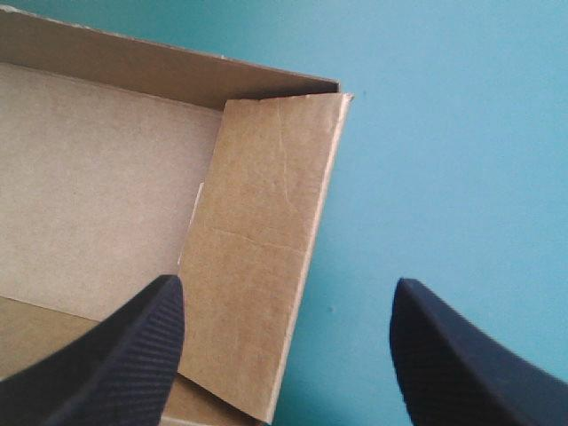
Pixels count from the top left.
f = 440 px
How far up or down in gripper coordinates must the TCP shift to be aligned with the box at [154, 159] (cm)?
down by 2.4
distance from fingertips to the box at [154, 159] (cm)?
25.0
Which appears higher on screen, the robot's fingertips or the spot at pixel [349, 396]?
the robot's fingertips
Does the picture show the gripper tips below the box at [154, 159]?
yes
